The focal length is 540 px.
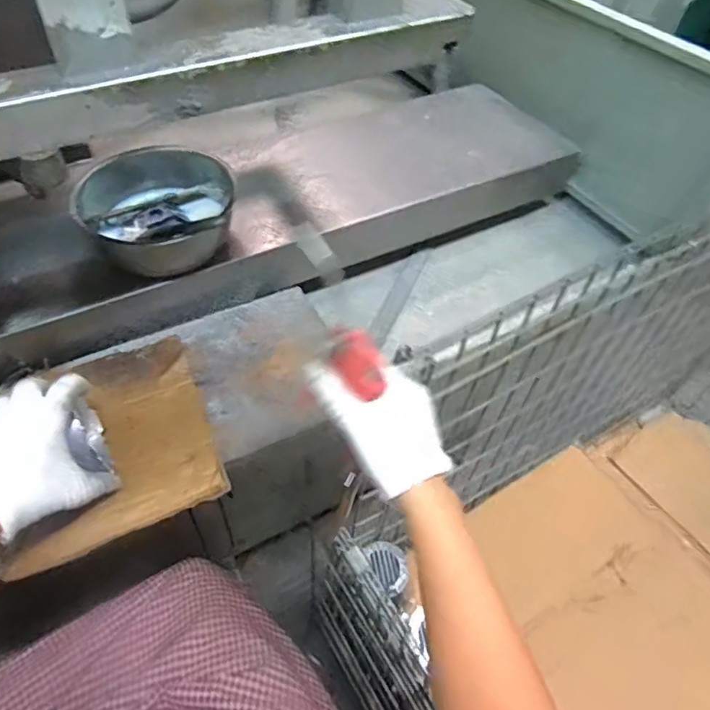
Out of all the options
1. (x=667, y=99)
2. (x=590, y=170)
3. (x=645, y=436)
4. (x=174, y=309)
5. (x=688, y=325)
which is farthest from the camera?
(x=645, y=436)

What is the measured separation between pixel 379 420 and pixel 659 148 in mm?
647

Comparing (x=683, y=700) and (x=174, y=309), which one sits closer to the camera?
(x=174, y=309)

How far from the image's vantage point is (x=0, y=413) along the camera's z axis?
1.397 feet

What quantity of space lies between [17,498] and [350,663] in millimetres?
810

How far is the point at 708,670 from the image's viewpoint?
3.101 ft

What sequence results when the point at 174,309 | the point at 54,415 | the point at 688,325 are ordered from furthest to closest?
1. the point at 688,325
2. the point at 174,309
3. the point at 54,415

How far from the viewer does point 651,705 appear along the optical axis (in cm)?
96.4

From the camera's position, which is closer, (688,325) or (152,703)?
(152,703)

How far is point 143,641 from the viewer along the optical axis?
1.944 ft

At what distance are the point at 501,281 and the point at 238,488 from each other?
0.57 meters

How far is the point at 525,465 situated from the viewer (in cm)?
114.0

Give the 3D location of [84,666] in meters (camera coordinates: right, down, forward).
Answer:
(-0.285, 0.322, 0.576)

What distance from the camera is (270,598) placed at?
123.7 cm

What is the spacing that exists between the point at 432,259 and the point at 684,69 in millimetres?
405

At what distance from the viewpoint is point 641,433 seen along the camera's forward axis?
1362 mm

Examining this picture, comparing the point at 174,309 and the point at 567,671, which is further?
the point at 567,671

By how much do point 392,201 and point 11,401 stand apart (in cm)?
53.3

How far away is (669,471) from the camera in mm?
1324

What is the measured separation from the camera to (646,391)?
49.82 inches

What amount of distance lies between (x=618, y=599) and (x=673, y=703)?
15.0cm

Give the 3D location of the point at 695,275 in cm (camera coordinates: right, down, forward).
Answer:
(51.1, -12.6, 85.9)

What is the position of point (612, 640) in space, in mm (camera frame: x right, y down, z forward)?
(436, 483, 1025)
